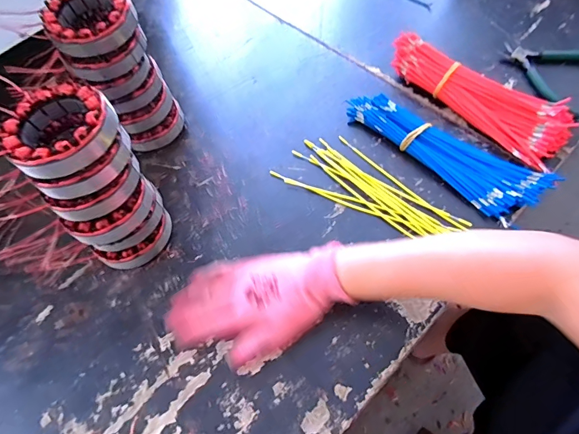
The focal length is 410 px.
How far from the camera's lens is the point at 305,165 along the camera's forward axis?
51.7cm

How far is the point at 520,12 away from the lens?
605mm

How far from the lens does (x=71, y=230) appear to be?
16.05 inches

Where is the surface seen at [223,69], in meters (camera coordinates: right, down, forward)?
(-0.099, -0.226, 0.624)

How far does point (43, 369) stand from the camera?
0.438m

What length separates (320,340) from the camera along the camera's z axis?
16.17 inches

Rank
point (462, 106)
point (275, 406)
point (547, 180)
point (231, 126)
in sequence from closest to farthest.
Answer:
point (275, 406) < point (547, 180) < point (462, 106) < point (231, 126)

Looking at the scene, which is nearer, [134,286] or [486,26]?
[134,286]

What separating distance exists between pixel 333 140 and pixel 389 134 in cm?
7.3

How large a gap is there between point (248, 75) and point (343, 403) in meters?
0.460

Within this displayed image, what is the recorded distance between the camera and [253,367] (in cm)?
40.8

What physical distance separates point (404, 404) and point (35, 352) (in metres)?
0.708

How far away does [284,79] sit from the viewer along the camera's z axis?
59.1 centimetres

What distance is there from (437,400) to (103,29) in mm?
882

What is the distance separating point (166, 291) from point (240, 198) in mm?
137

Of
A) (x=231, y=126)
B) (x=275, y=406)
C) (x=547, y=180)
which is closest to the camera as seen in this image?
(x=275, y=406)

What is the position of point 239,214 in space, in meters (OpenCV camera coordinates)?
(-0.059, -0.004, 0.497)

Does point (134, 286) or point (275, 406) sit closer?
point (275, 406)

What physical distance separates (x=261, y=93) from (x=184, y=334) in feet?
1.127

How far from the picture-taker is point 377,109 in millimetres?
517

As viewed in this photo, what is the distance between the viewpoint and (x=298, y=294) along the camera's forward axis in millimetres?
396

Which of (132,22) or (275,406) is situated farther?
(132,22)

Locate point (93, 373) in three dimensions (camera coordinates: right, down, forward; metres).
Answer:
(-0.196, 0.157, 0.430)
